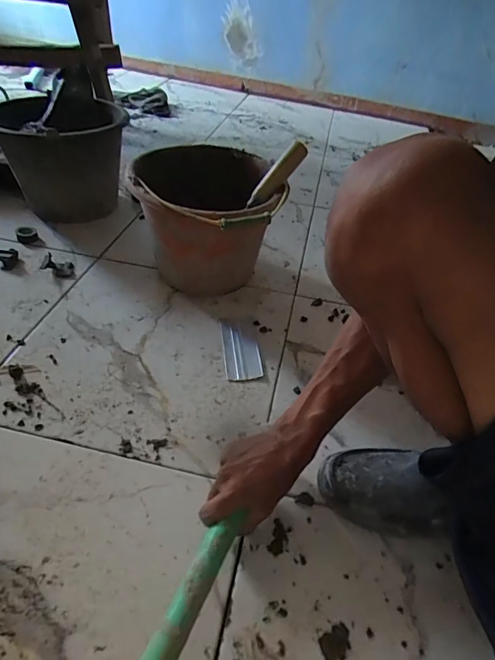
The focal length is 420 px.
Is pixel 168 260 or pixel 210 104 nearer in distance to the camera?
pixel 168 260

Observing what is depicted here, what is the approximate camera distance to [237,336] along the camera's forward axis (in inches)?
27.22

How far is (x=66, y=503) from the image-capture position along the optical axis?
46.7 cm

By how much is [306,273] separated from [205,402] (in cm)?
38.6

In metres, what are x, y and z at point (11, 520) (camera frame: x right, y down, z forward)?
(-0.253, 0.204, 0.447)

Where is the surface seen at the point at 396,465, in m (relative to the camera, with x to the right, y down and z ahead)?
(0.173, 0.157, 0.483)

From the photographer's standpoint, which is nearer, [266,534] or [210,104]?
[266,534]

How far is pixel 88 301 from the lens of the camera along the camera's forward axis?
0.721 metres

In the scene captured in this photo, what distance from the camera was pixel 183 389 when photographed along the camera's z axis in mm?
603

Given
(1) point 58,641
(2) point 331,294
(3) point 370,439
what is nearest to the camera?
(1) point 58,641

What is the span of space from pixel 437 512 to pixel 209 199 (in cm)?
63.4

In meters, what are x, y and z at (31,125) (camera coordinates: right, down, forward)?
(-0.430, -0.406, 0.830)

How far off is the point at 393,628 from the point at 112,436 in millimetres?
373

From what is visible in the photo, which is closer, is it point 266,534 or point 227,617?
point 227,617

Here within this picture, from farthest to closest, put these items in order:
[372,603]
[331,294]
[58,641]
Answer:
[331,294] > [372,603] > [58,641]

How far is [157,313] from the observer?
72.0 centimetres

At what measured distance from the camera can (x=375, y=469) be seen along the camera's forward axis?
483 millimetres

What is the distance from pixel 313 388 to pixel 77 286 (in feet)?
1.642

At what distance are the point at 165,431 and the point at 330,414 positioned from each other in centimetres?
22.9

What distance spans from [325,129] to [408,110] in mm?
412

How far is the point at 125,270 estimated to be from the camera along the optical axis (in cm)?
80.0

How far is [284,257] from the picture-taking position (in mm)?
895

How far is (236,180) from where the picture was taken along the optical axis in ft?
2.647
